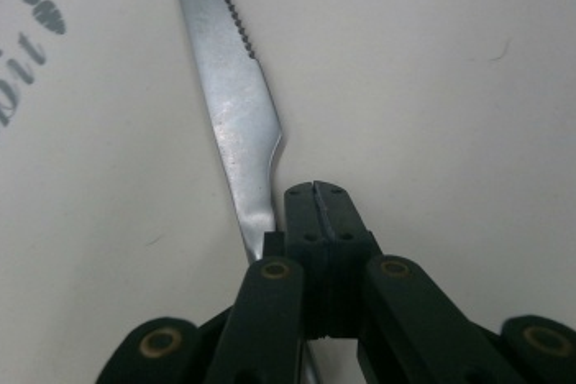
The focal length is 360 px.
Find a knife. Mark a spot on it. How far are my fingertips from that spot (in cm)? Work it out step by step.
Where the fingertips would meet: at (314, 210), depth: about 11.4 cm
Knife: at (243, 117), depth: about 11.8 cm
Ahead = object depth - fingertip depth = 11.8 - 11.4 = 0.4 cm
Right of the fingertips: about -2.3 cm
Down from the fingertips: about -3.1 cm
Total distance = sqrt(ahead^2 + right^2 + down^2) = sqrt(0.4^2 + (-2.3)^2 + (-3.1)^2) = 3.9 cm
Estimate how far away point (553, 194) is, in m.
0.113
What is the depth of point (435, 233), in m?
0.112
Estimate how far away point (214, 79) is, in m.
0.120
